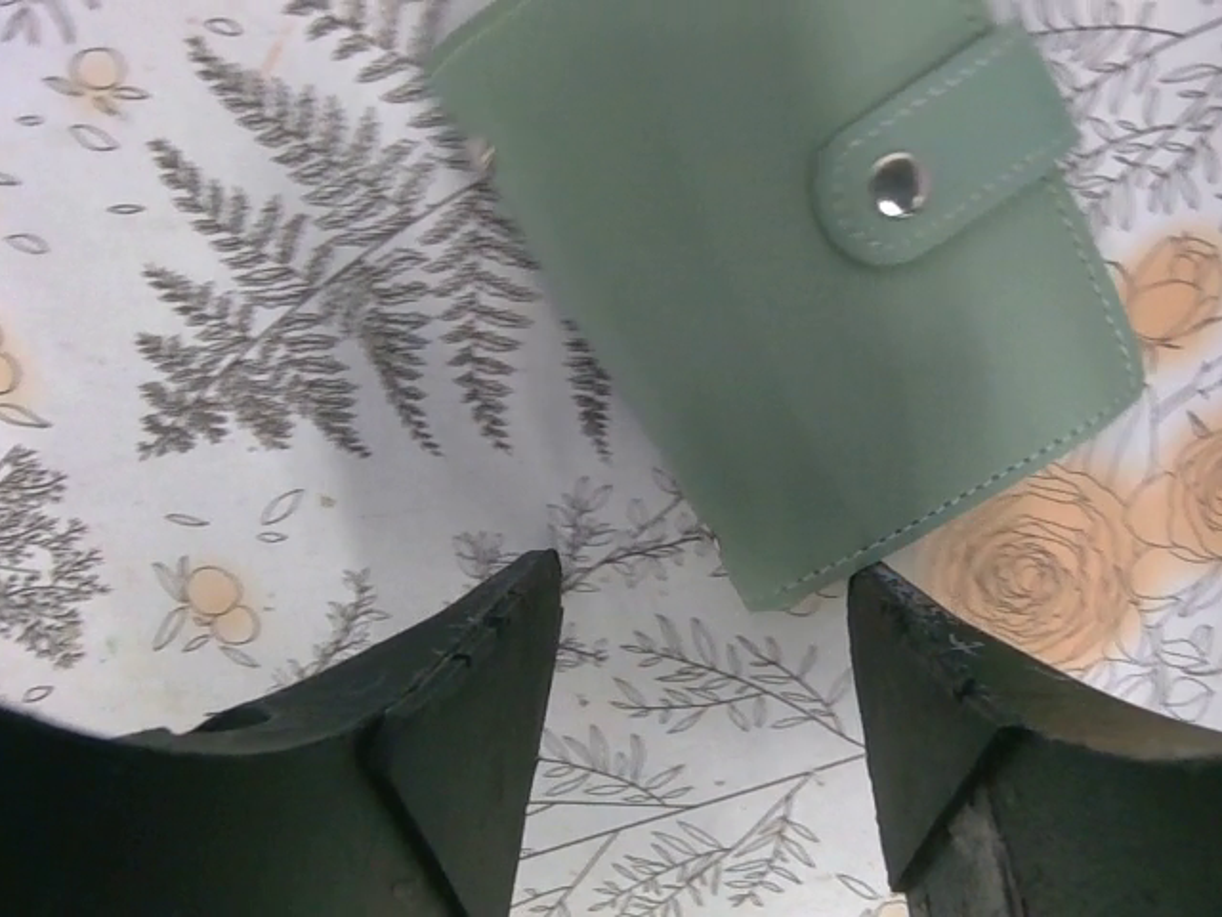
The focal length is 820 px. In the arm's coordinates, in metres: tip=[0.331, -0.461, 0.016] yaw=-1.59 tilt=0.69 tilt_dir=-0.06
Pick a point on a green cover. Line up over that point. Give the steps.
Green cover: at (860, 362)
Going straight down, the gripper lands at: (698, 565)
Offset right in the picture ≈ 0.025 m
Offset up in the picture ≈ 0.038 m
Picture right, in the arm's axes = (cos(yaw), sin(yaw)) = (cos(-1.59), sin(-1.59)) = (-0.019, -1.000)
Picture up, in the arm's axes = (-sin(yaw), cos(yaw)) = (1.000, -0.019)
Move = offset right × picture right + offset up × picture up = 0.025 × (-0.019, -1.000) + 0.038 × (1.000, -0.019) = (0.038, -0.026) m
New position = tip + move = (0.331, -0.461) + (0.038, -0.026) = (0.369, -0.487) m
Distance to move = √(0.038² + (-0.026)²) = 0.046 m
Lined up already (within 0.02 m)? 0.046 ≥ 0.02, so no
